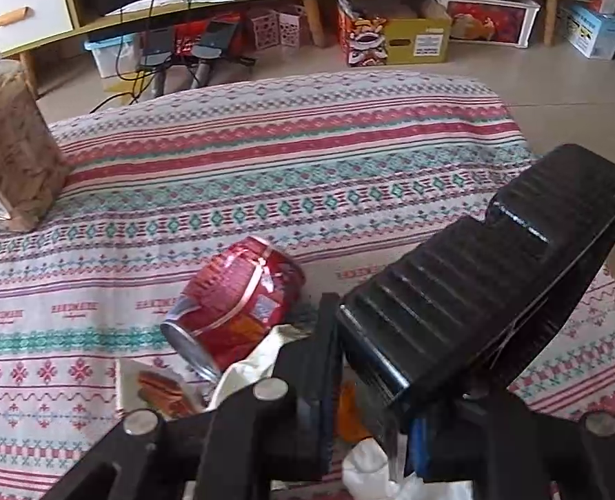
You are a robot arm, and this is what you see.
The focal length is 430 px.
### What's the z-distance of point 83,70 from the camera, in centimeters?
about 108.7 centimeters

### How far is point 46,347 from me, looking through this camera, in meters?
about 0.253 meters

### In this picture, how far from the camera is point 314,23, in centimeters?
about 100.2 centimeters

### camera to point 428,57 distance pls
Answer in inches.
about 39.0 inches

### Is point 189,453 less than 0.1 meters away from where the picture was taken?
yes

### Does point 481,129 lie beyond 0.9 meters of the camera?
no

